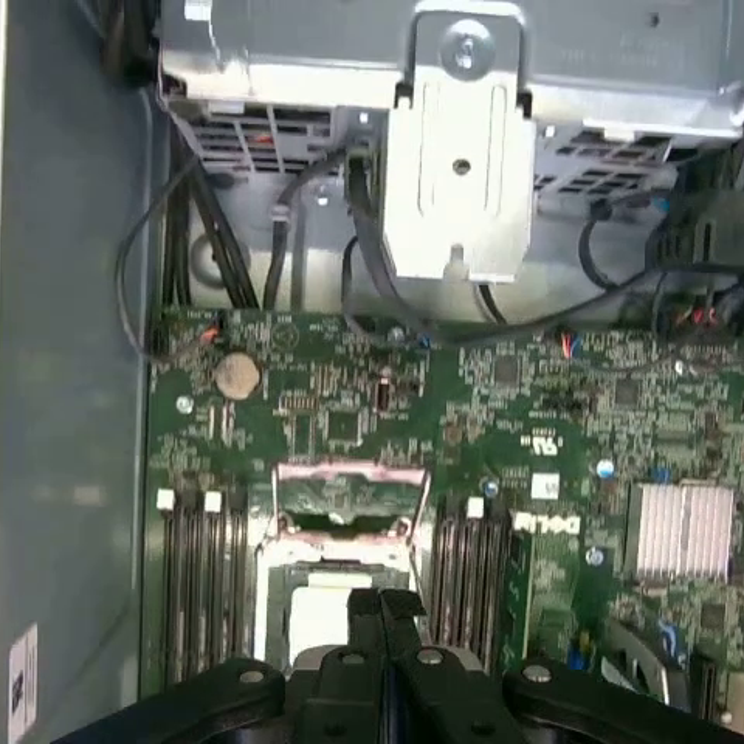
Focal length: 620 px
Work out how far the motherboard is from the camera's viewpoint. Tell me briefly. The camera is separated from the motherboard by 29.2 centimetres.
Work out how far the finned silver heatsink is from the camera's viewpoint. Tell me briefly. The camera is separated from the finned silver heatsink by 28.4 centimetres.
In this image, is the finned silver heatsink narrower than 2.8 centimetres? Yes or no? no
